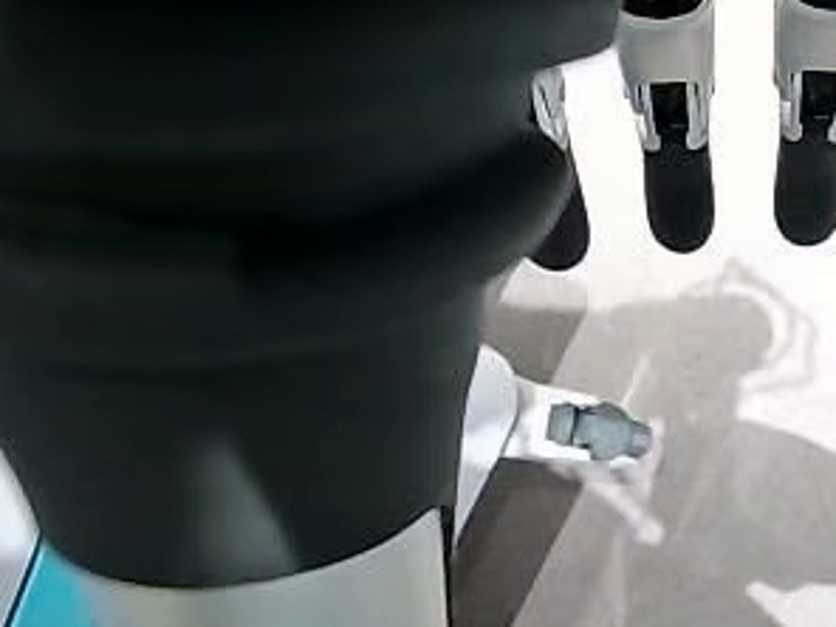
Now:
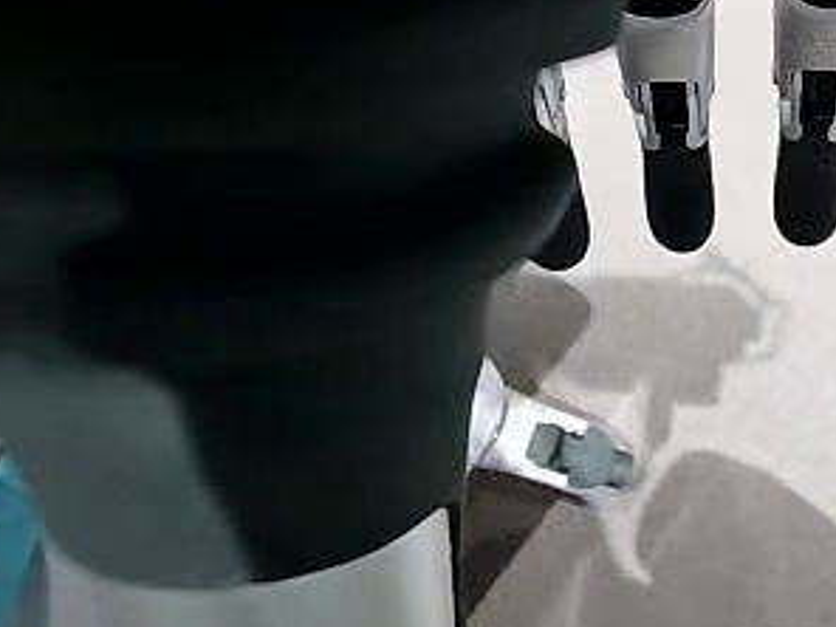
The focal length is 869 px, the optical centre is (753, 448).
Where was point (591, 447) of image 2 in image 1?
[608, 422]
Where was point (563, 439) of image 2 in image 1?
[579, 417]
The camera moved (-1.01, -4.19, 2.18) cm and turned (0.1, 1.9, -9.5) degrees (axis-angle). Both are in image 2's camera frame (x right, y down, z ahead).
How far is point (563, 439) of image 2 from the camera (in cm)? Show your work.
Match in image 1: (579, 417)
Lens distortion: small
Corrected for the turn = (579, 417) rotated by (-0.1, -1.9, 9.5) degrees = (556, 387)
Parallax in y = 387 - 439 = -52 px
Pixels from centre = 387 - 448 = -61 px
Depth = (focal length * move down - pixels from centre * move ahead) / parallax = (869 * (-4.19) - (-61) * 2.18) / (-52) = (-3641.11 - (-132.98)) / (-52) = -3508.13 / (-52) = 67.5 cm
